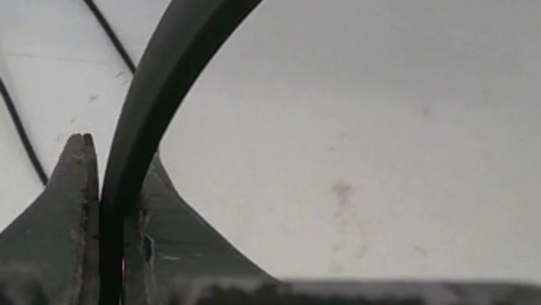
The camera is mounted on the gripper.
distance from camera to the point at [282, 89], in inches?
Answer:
around 15.1 inches
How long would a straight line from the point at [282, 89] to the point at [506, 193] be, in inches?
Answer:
around 5.8 inches
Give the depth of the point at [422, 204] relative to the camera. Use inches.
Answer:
around 16.3 inches
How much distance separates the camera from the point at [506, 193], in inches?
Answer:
around 17.1 inches
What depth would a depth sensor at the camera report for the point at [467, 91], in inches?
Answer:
around 16.9 inches
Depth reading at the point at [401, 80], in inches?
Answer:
around 16.3 inches
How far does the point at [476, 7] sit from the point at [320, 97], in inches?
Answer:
around 4.7 inches
